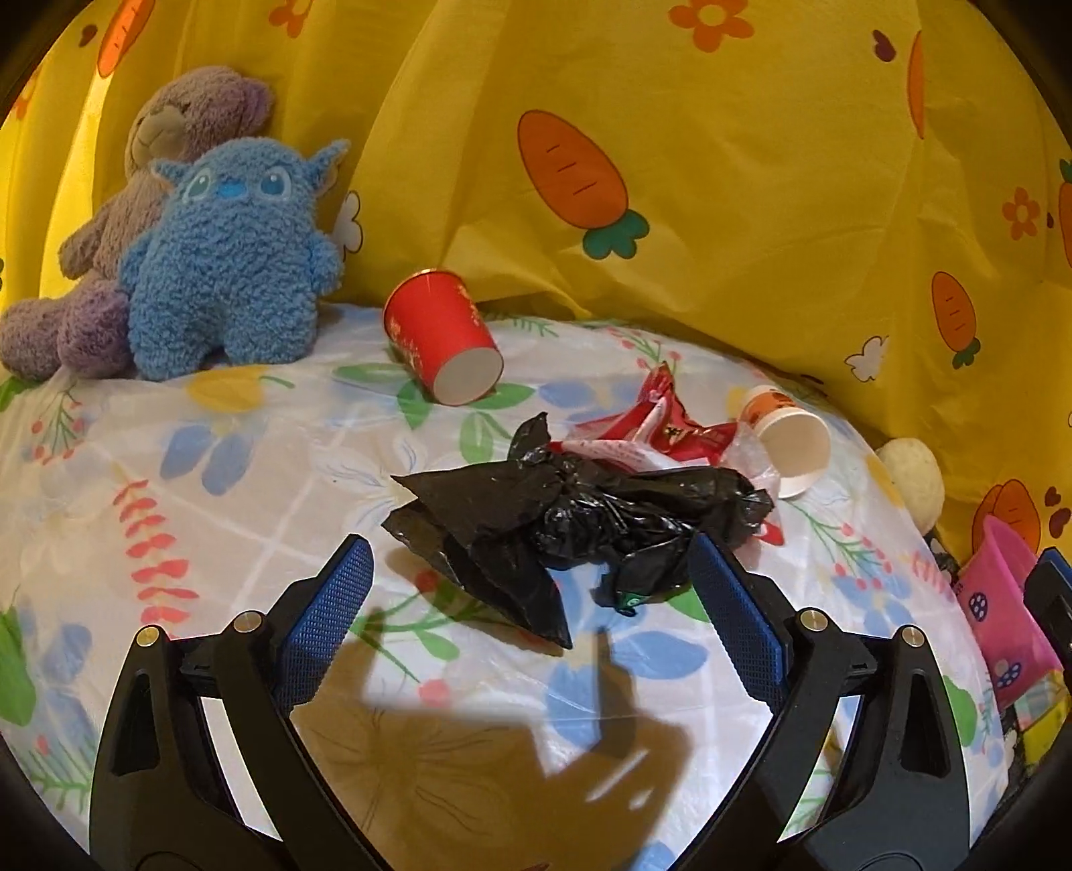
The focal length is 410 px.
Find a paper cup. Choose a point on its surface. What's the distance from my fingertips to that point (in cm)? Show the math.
Where the fingertips would meet: pixel (529, 533), depth ≈ 13.1 cm
Paper cup: pixel (433, 321), depth ≈ 25.7 cm
Ahead = object depth − fingertip depth = 25.7 − 13.1 = 12.6 cm
Right of the fingertips ≈ -6.3 cm
Down from the fingertips ≈ -10.4 cm
Straight-line distance = √(ahead² + right² + down²) = √(12.6² + (-6.3)² + (-10.4)²) = 17.5 cm
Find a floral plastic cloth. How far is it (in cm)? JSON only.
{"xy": [470, 745], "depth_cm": 11.6}
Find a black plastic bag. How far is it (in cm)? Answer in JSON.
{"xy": [493, 527], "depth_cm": 15.0}
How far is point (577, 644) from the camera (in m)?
0.161
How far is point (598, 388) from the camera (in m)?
0.327
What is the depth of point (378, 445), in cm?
23.0
